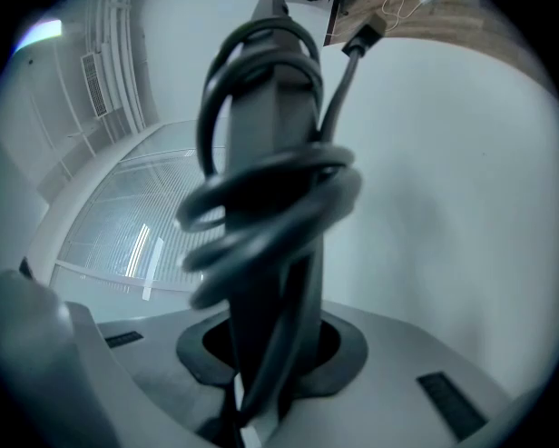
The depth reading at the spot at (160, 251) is 473 millimeters.
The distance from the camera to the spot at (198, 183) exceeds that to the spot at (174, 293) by 350 millimeters.
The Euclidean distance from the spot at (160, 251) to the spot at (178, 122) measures 2088 millimeters.
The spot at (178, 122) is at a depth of 1436 millimeters.
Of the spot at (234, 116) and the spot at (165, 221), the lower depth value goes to the spot at (234, 116).
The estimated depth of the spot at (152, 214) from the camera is 569 millimeters.
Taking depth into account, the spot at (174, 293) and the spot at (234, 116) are 571 millimeters apart.
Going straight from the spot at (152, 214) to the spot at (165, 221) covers 120 millimeters.
